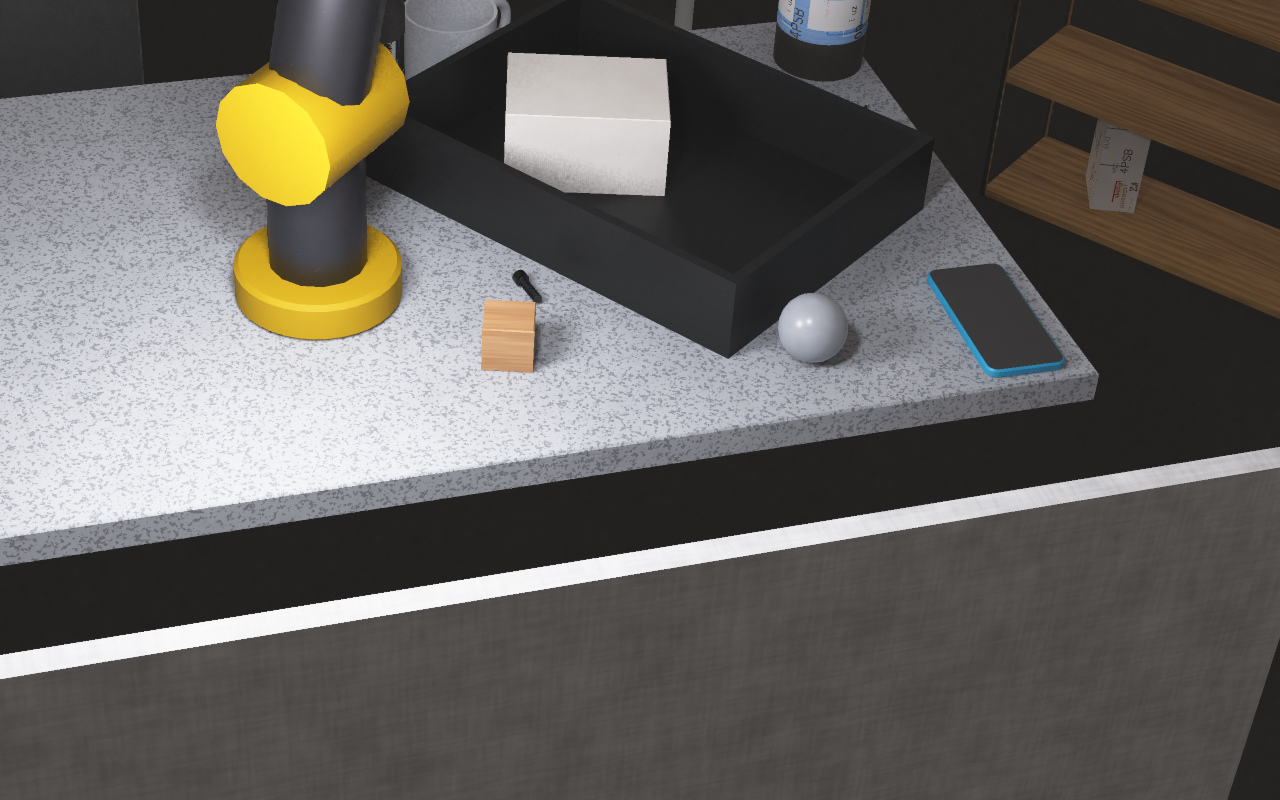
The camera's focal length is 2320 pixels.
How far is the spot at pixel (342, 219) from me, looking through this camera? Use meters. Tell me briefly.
Estimated at 1.84 m.
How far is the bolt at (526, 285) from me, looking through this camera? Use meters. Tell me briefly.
Estimated at 1.93 m.
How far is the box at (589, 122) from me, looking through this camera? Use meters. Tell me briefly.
Estimated at 2.01 m.
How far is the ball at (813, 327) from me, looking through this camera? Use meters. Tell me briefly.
Estimated at 1.85 m.
